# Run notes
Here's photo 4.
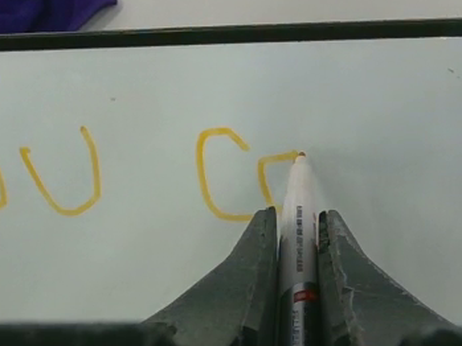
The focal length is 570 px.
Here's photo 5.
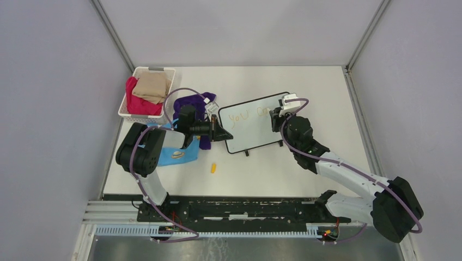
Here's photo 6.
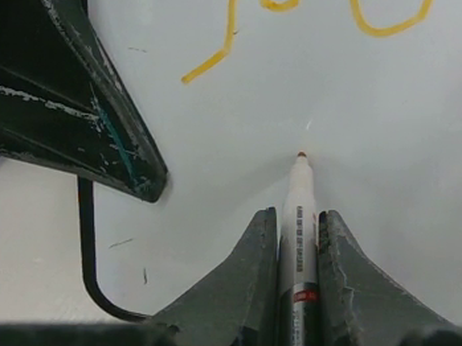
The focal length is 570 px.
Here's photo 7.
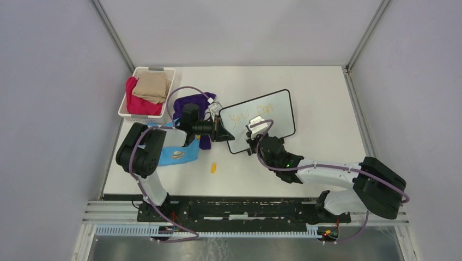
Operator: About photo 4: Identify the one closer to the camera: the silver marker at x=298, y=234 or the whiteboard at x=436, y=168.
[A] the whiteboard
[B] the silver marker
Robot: B
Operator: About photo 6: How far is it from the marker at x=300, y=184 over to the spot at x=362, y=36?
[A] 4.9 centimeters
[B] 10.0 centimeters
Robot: A
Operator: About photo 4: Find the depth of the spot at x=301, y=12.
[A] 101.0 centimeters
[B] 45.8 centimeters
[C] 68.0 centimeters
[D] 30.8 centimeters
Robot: B
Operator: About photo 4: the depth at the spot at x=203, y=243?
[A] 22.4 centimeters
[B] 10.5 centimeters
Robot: A
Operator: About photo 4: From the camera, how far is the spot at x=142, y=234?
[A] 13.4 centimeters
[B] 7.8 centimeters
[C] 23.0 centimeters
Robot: C
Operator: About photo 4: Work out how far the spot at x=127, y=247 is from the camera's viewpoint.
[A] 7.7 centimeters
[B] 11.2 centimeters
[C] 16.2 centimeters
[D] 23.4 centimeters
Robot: D
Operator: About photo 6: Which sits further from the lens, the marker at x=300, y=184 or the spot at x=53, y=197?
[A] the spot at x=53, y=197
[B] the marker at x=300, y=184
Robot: A
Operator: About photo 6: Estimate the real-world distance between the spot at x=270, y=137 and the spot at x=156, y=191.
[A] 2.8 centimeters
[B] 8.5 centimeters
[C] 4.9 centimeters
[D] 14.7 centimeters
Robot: C
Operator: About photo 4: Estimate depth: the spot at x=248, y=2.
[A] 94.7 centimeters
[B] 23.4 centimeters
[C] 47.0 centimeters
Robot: C
